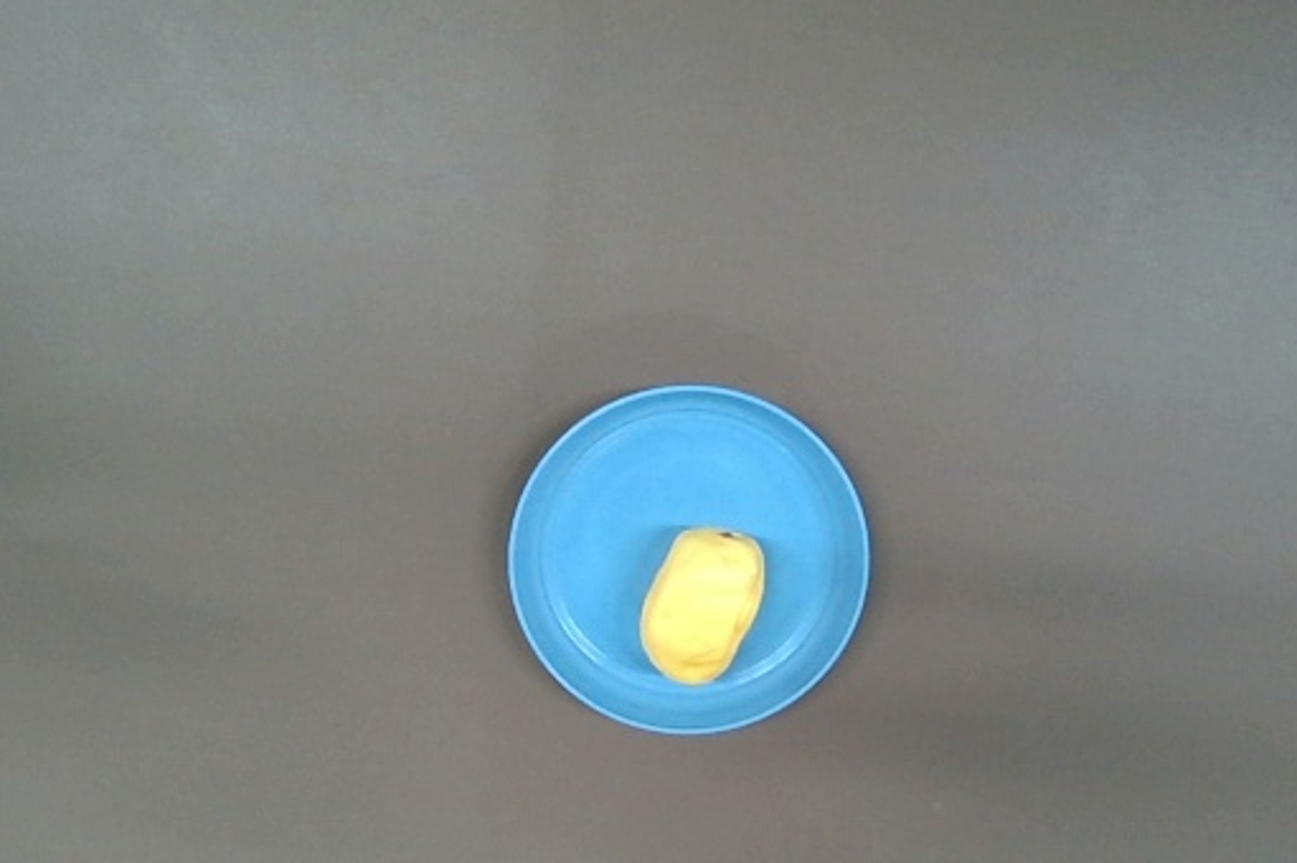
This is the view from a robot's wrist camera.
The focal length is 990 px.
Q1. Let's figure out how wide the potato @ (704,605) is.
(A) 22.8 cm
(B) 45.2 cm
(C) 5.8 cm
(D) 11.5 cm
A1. C

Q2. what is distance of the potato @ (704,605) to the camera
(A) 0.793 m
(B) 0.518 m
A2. B

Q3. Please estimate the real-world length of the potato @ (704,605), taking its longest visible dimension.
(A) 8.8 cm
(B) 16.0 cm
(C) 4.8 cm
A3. A

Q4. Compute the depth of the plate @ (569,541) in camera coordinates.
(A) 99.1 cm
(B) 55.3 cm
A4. B

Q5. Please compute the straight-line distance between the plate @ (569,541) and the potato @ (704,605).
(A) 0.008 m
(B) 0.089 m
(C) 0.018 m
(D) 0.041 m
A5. B

